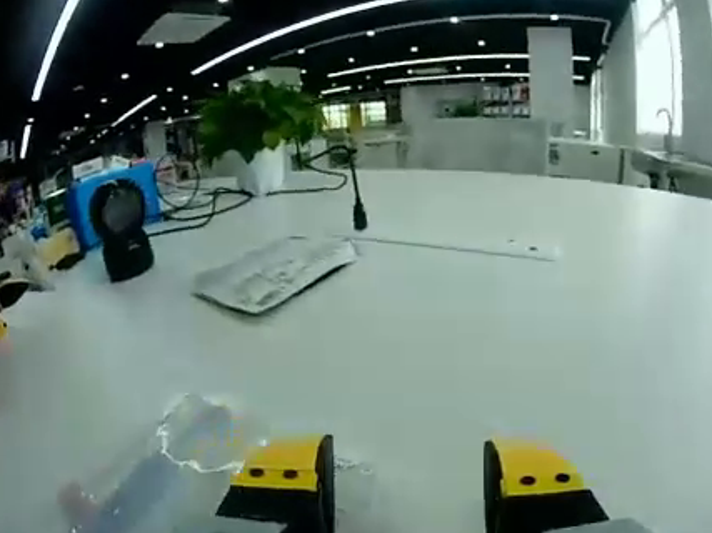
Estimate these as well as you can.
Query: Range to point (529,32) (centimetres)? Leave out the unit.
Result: 387.8
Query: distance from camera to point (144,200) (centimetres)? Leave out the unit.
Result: 44.3
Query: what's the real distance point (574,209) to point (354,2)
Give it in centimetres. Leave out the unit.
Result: 423.4
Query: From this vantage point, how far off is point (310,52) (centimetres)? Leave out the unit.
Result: 502.6
